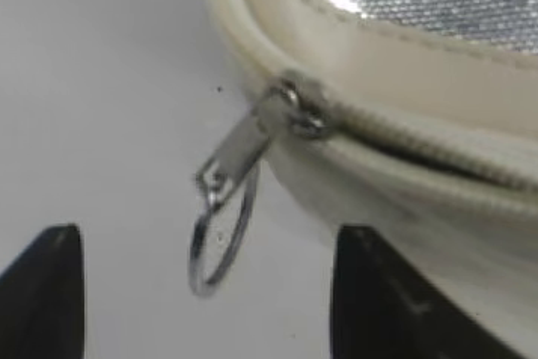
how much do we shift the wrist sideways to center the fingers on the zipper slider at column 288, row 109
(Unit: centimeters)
About 1.3 centimeters to the right, I think.
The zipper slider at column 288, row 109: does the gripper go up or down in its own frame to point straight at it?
It's up.
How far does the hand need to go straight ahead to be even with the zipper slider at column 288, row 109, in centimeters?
About 0.7 centimeters, forward only.
